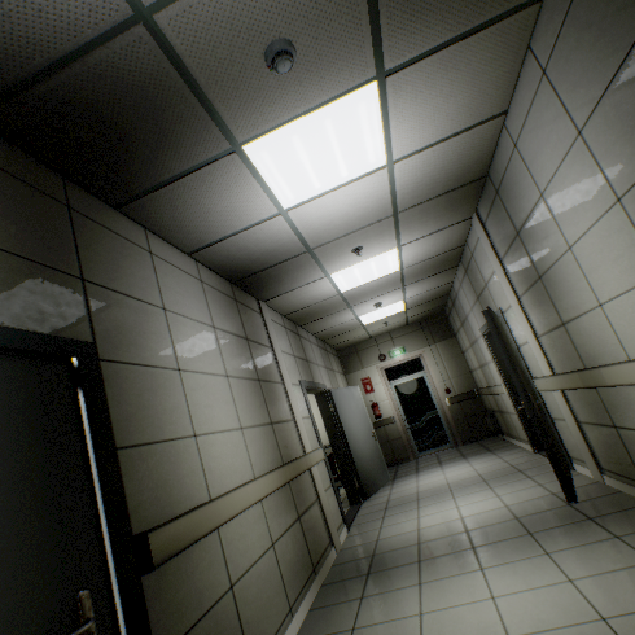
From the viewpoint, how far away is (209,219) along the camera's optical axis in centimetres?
344

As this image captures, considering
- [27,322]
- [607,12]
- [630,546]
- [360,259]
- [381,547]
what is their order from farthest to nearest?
[360,259] → [381,547] → [630,546] → [607,12] → [27,322]

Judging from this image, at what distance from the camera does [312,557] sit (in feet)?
13.5

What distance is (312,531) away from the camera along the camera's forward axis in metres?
4.38

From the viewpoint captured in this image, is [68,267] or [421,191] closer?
[68,267]

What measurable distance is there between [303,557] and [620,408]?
304 cm

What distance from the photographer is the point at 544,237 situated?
12.0ft

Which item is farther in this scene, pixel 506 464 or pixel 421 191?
pixel 506 464

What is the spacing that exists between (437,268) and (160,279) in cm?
505

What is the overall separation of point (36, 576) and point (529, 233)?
4250 mm

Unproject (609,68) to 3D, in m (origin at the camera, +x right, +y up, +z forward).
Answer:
(1.48, 1.27, 2.22)

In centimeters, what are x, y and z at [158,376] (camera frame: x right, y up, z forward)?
(-106, -39, 269)

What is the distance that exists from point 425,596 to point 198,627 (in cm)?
179

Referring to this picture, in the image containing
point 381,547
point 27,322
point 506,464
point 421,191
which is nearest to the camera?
point 27,322

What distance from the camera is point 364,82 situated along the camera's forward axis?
2.64 m

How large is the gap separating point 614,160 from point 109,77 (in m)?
2.74

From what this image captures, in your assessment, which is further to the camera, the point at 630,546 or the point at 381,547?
the point at 381,547

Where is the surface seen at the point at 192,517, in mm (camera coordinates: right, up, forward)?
(-741, -1179, 2380)

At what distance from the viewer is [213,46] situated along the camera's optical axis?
2051 millimetres

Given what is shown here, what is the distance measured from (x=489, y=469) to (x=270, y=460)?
436cm

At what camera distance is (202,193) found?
3094mm

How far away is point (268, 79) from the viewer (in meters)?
2.35

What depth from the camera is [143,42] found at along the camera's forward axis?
75.3 inches
